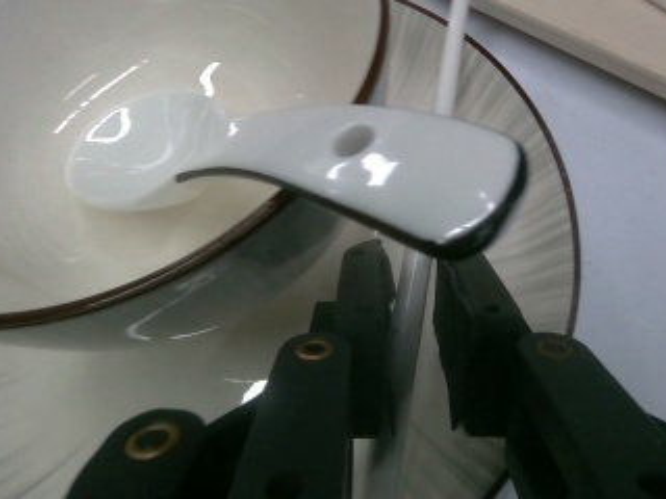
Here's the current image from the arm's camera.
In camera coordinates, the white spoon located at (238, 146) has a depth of 7.4cm.
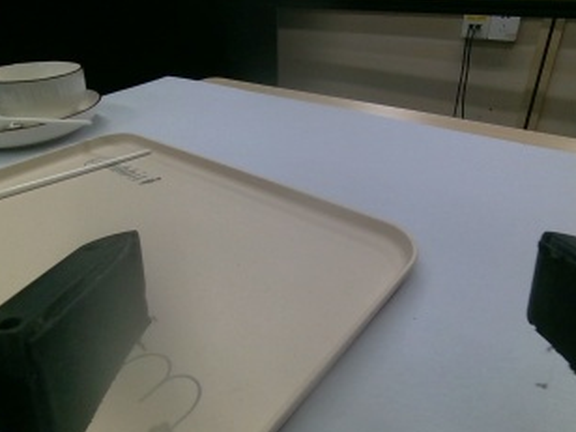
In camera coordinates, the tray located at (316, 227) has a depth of 29.8cm.
